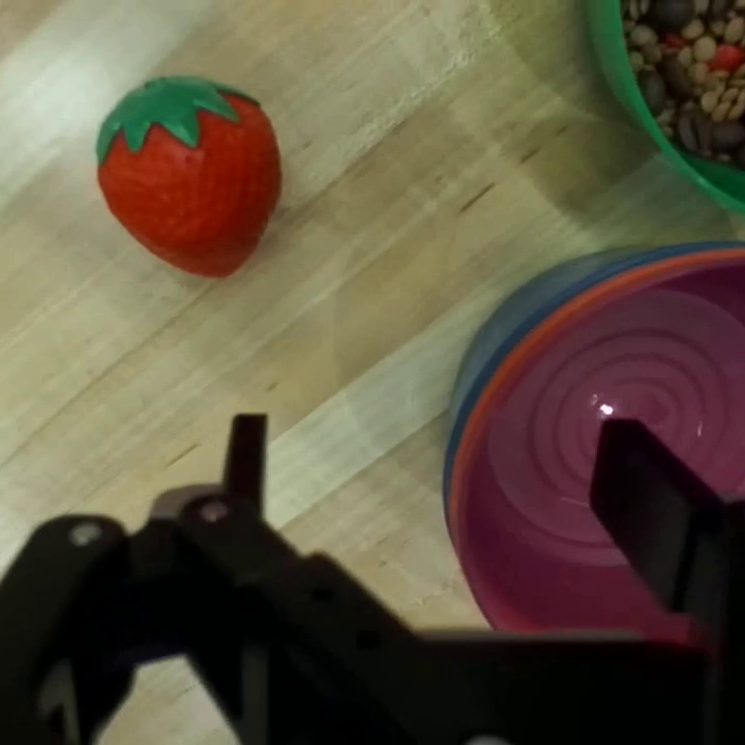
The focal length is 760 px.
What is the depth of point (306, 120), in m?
0.21
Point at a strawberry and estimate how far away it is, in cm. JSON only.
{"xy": [186, 141], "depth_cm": 17.0}
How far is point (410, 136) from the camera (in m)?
0.21
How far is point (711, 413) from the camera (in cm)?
22.9
